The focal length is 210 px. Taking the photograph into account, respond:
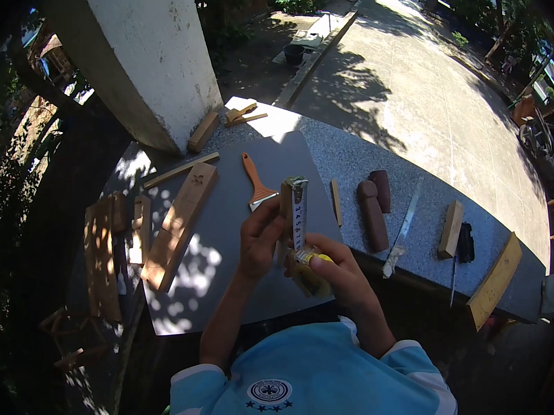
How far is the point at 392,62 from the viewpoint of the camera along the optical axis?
2.081 metres

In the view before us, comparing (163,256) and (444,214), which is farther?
(444,214)

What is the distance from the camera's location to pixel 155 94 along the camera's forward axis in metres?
0.324

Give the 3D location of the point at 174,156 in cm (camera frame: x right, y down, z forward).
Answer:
(-28.2, -14.2, 52.4)

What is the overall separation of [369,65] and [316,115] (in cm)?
124.2

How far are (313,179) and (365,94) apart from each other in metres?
1.919

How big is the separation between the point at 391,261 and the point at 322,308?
0.609ft

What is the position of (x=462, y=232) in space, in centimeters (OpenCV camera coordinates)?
(52.5, 6.9, 42.8)

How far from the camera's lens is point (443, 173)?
1544mm

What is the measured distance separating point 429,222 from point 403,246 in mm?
118

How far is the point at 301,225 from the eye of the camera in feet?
0.741

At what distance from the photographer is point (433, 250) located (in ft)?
1.412

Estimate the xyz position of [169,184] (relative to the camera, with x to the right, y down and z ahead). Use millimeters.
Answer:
(-266, -58, 477)

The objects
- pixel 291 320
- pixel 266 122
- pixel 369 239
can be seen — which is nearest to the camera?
pixel 291 320

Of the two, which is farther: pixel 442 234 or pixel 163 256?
pixel 442 234

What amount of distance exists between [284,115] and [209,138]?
219 millimetres

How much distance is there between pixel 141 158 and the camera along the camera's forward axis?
534mm

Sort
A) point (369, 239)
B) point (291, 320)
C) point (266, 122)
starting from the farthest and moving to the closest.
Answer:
1. point (266, 122)
2. point (369, 239)
3. point (291, 320)

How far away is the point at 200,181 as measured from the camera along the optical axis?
0.443 metres

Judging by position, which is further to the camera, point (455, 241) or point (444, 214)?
point (444, 214)

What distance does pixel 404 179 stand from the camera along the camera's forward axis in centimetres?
49.6

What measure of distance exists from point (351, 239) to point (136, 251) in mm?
481

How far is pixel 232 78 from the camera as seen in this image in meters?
2.049
